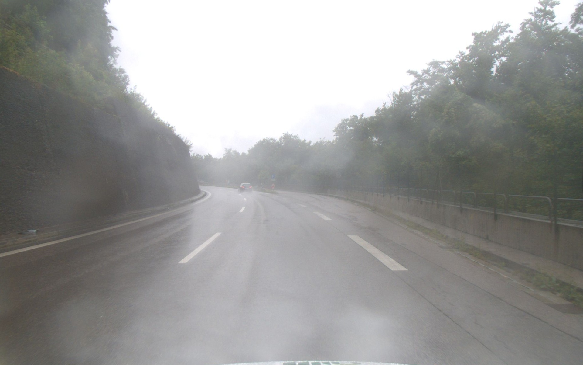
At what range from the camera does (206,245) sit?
12.0 meters

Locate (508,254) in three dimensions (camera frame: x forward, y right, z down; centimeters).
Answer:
(934, 404, 135)

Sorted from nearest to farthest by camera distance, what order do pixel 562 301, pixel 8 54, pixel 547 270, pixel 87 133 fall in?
pixel 562 301
pixel 547 270
pixel 8 54
pixel 87 133

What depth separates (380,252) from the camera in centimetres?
1074

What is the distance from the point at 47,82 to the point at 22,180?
673cm

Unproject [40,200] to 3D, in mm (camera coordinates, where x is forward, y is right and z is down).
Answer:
(15598, -8135, 650)

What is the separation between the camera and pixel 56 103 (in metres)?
18.7

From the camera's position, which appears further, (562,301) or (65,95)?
(65,95)

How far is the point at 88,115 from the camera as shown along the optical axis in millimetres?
22291

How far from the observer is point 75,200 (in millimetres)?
18291

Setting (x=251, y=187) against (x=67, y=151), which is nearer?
(x=67, y=151)

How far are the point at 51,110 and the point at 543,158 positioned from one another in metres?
18.5

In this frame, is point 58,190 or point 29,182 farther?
point 58,190

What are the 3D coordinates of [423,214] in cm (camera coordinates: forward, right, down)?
(1979, 513, 133)

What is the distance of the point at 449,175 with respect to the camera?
92.0 ft

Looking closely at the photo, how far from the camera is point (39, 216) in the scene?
49.9 feet

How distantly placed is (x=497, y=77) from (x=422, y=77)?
53.6 ft

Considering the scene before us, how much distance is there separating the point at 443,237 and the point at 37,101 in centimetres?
1440

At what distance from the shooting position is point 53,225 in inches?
635

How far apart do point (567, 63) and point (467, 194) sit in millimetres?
17381

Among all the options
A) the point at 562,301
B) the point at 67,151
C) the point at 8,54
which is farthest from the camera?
the point at 67,151

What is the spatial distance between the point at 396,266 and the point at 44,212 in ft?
38.7

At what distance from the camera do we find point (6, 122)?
1466cm
